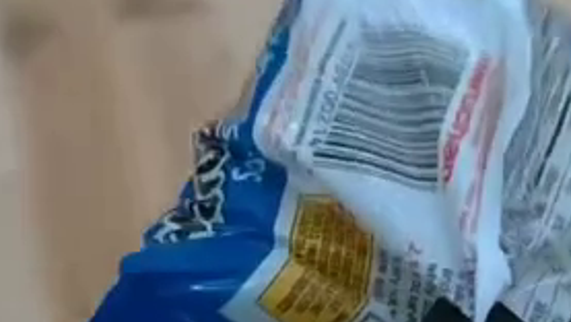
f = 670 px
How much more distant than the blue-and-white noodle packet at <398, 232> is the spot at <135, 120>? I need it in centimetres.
14.0 cm
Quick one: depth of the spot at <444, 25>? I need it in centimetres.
11.0 cm
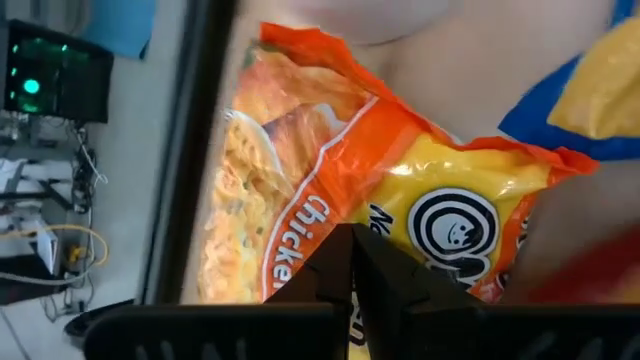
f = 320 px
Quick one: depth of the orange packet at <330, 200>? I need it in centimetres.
10.3 cm
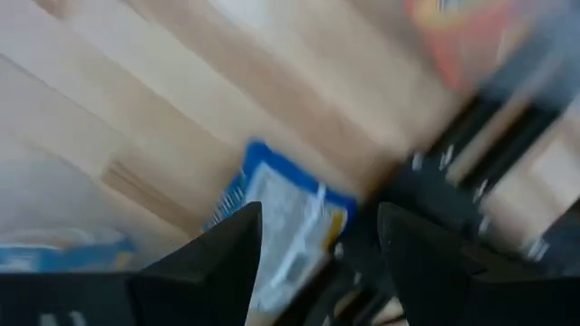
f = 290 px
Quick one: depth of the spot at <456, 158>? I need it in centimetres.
22.9 cm
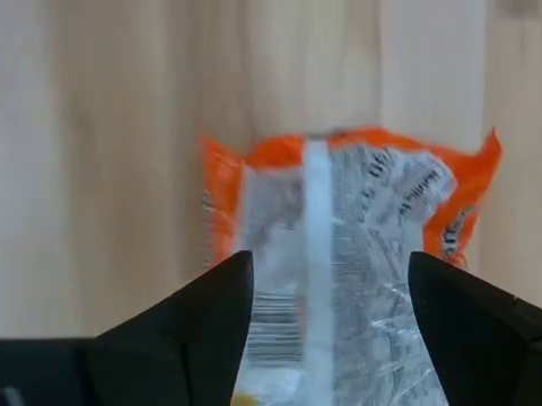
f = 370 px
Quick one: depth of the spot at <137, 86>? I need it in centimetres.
16.0 cm
